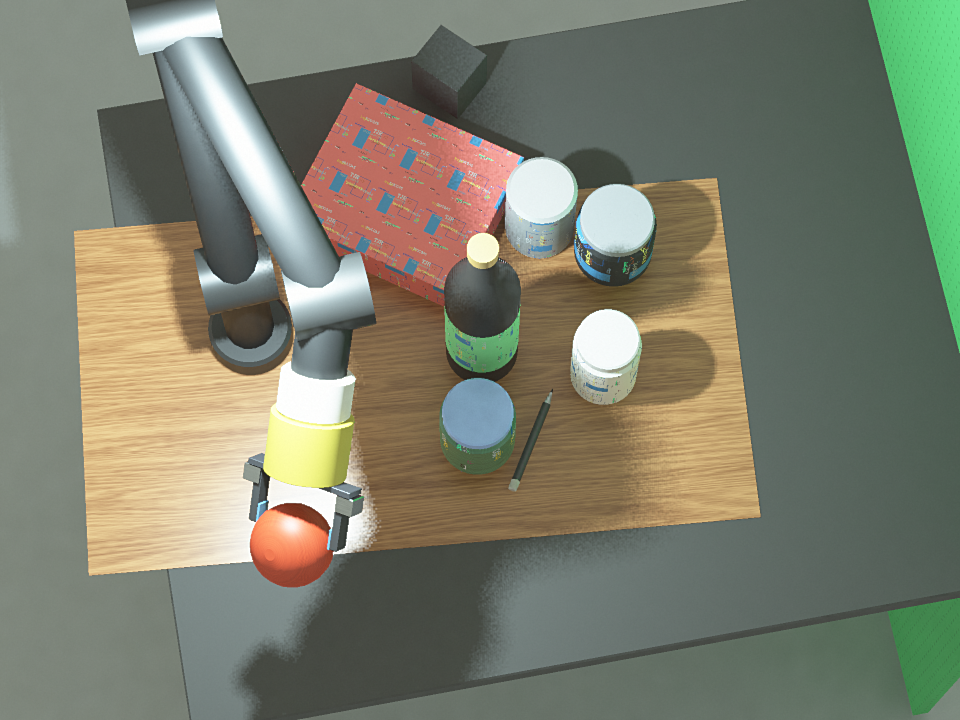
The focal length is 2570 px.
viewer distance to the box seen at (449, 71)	2.74 m
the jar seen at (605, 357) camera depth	2.59 m
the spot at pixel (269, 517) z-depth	2.35 m
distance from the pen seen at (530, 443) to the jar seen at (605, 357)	0.14 m
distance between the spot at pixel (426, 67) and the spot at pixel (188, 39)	0.61 m
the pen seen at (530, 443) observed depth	2.67 m
